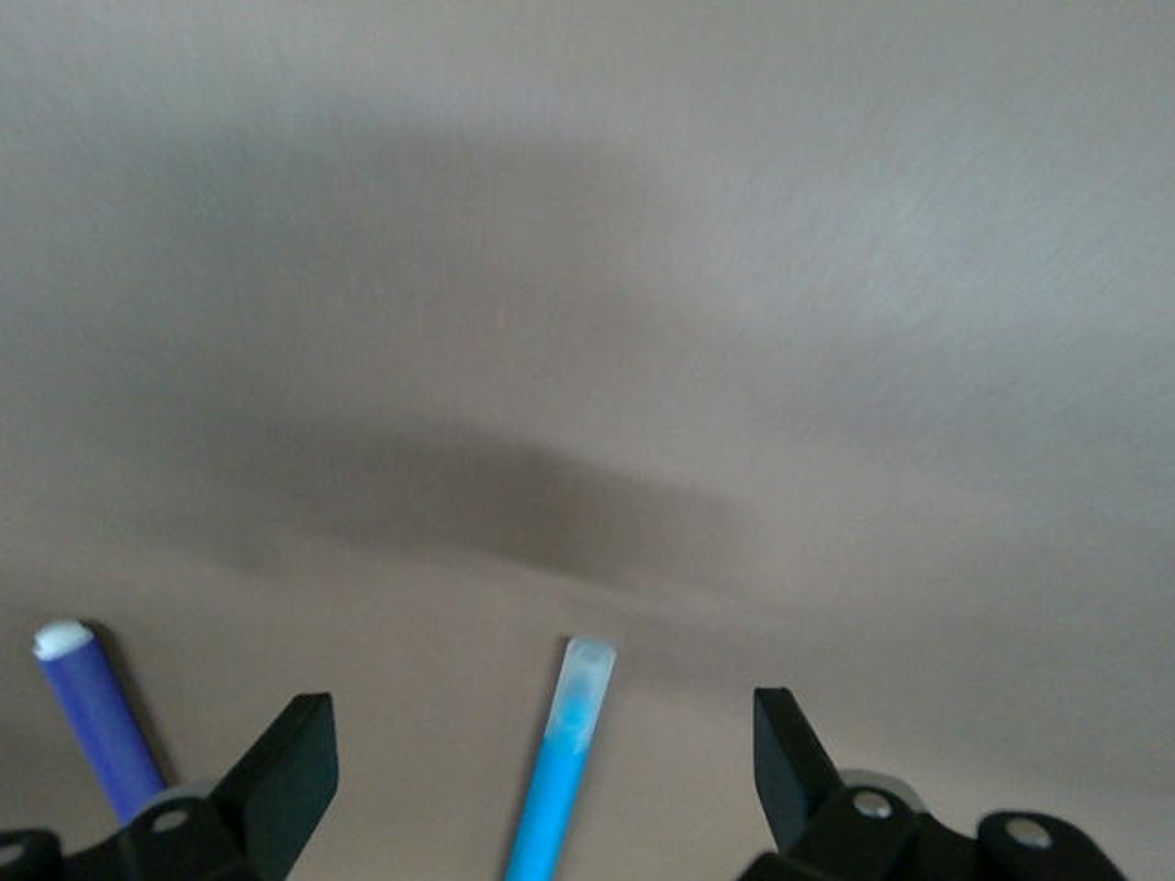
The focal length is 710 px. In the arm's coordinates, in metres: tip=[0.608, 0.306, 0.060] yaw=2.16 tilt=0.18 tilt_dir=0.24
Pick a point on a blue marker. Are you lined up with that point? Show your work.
Blue marker: at (590, 659)
Going straight down, the gripper lands at: (566, 582)
Offset right in the picture ≈ 0.007 m
Offset up in the picture ≈ -0.024 m
Picture right, in the arm's axes = (cos(yaw), sin(yaw)) = (cos(2.16), sin(2.16)) = (-0.556, 0.831)
Picture up, in the arm's axes = (-sin(yaw), cos(yaw)) = (-0.831, -0.556)
Move = offset right * picture right + offset up * picture up = 0.007 * (-0.556, 0.831) + (-0.024) * (-0.831, -0.556) = (0.016, 0.019) m
Goal = tip + move = (0.608, 0.306) + (0.016, 0.019) = (0.624, 0.325) m
Distance to move = sqrt(0.016^2 + 0.019^2) = 0.025 m
Lined up (within 0.02 m)? 0.025 >= 0.02, so no
